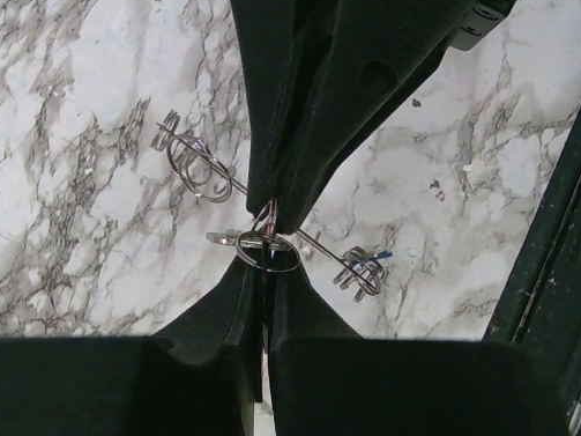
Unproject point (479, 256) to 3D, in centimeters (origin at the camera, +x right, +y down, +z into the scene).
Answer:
(17.1, 3.4, 40.9)

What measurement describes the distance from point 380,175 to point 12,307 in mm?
370

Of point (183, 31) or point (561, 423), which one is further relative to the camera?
point (183, 31)

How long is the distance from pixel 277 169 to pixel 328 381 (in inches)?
4.15

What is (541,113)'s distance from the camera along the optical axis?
415 mm

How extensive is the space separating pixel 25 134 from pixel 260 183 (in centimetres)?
39.9

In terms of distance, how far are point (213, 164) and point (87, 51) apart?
175mm

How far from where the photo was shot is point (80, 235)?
16.96 inches

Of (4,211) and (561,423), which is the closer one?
(561,423)

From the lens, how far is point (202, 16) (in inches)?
17.30

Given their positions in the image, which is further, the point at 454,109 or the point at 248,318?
the point at 454,109

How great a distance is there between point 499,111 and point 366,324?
232 millimetres

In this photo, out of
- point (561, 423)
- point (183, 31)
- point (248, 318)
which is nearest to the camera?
point (561, 423)

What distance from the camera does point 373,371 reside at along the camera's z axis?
0.032m

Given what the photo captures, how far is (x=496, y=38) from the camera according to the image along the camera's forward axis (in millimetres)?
422

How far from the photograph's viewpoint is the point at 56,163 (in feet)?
1.435

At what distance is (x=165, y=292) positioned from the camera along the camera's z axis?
16.63 inches

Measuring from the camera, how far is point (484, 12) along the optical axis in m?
0.106

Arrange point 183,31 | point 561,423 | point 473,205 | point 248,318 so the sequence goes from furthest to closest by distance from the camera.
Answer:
1. point 183,31
2. point 473,205
3. point 248,318
4. point 561,423

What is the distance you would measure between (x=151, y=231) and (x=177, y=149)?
81 mm

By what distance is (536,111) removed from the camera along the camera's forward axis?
1.362ft

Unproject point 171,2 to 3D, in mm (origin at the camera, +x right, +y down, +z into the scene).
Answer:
(-119, -215, 442)

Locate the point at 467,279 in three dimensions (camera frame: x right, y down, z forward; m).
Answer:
(0.159, 0.055, 0.408)
